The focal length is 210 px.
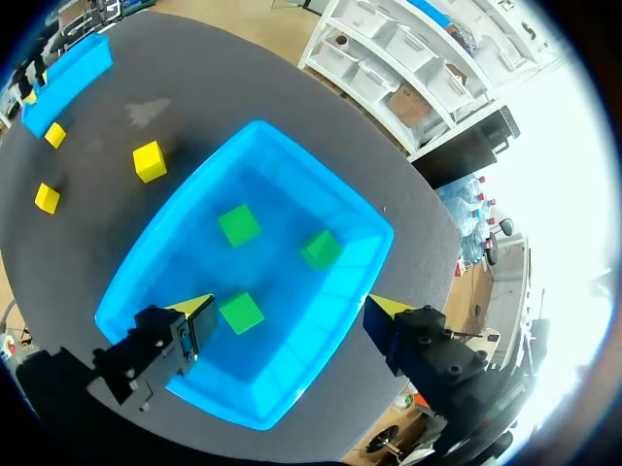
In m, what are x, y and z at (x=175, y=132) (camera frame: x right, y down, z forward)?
(-0.155, -0.119, 0.203)

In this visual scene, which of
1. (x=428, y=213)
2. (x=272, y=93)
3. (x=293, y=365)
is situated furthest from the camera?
(x=428, y=213)

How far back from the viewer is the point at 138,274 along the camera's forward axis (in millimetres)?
124

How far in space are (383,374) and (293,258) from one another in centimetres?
22.2

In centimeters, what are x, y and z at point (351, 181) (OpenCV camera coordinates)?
(6.9, -6.1, 26.3)

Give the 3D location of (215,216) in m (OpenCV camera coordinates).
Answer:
(-0.085, -0.011, 0.196)

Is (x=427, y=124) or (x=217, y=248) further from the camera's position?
(x=427, y=124)

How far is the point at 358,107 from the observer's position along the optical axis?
131.0cm

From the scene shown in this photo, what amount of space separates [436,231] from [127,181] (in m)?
0.47

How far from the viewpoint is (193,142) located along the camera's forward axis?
0.21 meters

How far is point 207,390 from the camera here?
0.379ft

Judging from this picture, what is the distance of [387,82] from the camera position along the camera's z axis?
97.3cm

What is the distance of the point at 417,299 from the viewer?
0.864ft

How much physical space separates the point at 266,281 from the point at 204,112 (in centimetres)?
22.7

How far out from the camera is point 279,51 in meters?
1.29

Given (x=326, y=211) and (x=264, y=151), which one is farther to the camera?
(x=326, y=211)

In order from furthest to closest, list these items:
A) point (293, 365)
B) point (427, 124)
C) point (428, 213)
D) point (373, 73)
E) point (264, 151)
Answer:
point (427, 124) > point (373, 73) > point (428, 213) > point (264, 151) > point (293, 365)

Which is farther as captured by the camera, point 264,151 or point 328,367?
point 328,367

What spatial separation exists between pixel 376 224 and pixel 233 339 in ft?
0.58

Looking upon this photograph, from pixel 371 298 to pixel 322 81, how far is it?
1651 mm

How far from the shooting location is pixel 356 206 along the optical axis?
0.588ft

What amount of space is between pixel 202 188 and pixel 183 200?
0.080 feet

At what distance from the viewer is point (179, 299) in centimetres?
16.8
